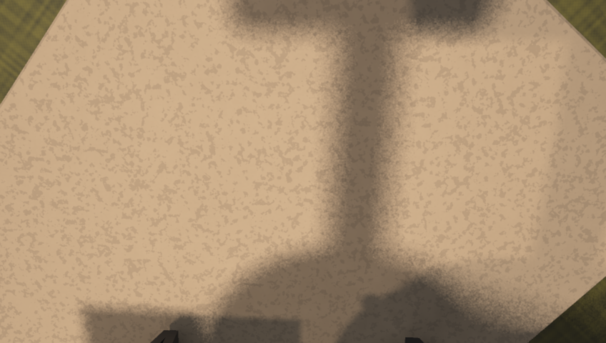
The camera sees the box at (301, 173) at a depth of 130 millimetres.
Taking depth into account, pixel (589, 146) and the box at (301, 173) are 73 millimetres apart.
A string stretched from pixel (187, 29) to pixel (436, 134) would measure 67 millimetres.
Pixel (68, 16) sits 119 millimetres from the camera.
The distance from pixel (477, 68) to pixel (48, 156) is 112 millimetres.
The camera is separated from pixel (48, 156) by 130 millimetres.
